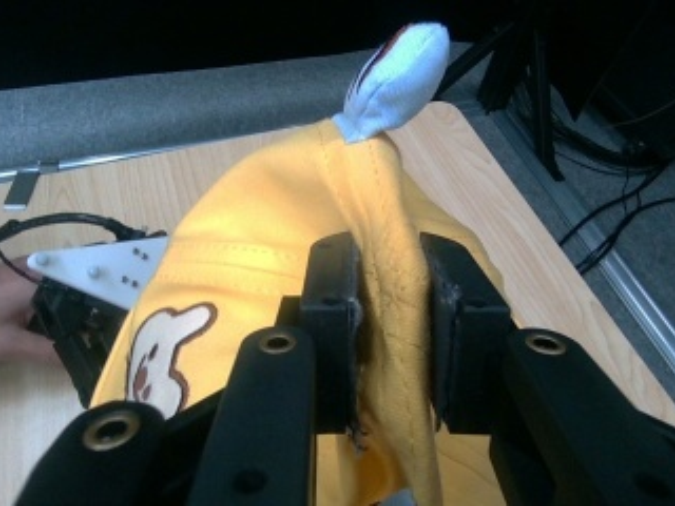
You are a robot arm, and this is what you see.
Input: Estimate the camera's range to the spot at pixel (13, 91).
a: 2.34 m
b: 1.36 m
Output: b
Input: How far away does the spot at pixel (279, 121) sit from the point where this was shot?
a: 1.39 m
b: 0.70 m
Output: a
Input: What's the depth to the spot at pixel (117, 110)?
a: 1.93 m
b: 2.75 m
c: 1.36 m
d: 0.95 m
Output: c
